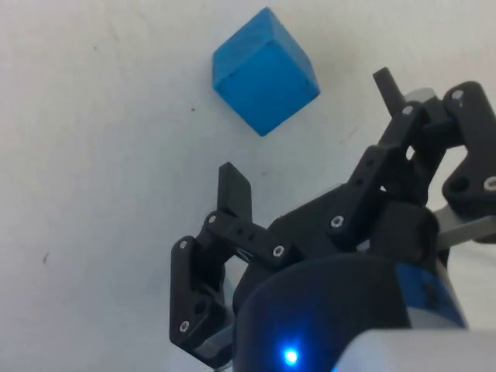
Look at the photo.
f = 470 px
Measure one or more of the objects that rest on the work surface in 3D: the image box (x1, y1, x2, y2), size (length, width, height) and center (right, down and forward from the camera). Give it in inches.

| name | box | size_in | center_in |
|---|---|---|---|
| blue cube | [212, 8, 319, 136] | [2.0, 2.0, 1.9] | [0.4, -3.0, 12.2] |

